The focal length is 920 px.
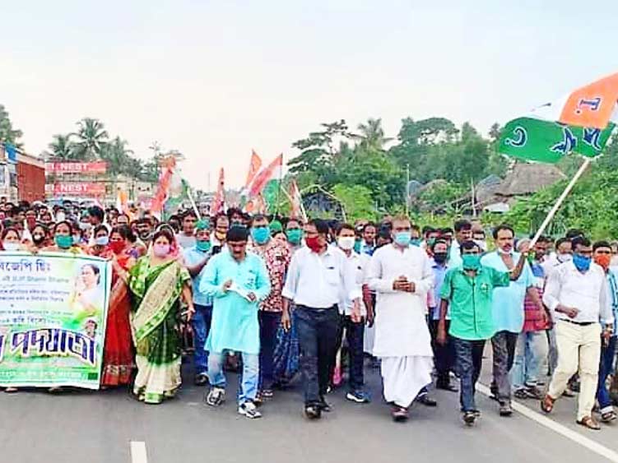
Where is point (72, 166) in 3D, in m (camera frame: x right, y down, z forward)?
(-13.43, -3.68, 52.08)

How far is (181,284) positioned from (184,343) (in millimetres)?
1176

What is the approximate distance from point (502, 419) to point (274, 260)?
8.35ft

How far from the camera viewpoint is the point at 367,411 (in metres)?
8.10

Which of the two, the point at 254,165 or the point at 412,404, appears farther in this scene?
the point at 254,165

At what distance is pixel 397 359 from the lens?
8024mm

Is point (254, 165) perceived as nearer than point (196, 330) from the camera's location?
No

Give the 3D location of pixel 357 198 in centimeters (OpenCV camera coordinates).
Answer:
(229, -155, 4310)

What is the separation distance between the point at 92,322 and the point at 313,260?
2110 mm

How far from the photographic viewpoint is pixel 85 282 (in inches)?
330

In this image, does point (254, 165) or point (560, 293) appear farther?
point (254, 165)

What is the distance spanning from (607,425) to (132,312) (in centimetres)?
431

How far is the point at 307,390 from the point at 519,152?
10.6 feet

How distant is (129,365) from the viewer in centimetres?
849

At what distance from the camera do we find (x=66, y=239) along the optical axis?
8829 mm

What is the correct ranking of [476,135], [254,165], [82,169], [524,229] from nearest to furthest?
1. [254,165]
2. [524,229]
3. [82,169]
4. [476,135]

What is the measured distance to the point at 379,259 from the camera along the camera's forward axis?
318 inches

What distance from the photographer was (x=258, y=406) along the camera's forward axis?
8.10 meters

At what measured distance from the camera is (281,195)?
18.5 meters

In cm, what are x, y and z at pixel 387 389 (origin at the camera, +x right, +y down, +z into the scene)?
(68, 137, 795)

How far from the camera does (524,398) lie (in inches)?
348

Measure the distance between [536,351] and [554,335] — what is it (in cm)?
30

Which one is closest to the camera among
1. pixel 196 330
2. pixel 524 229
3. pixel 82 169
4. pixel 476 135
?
pixel 196 330
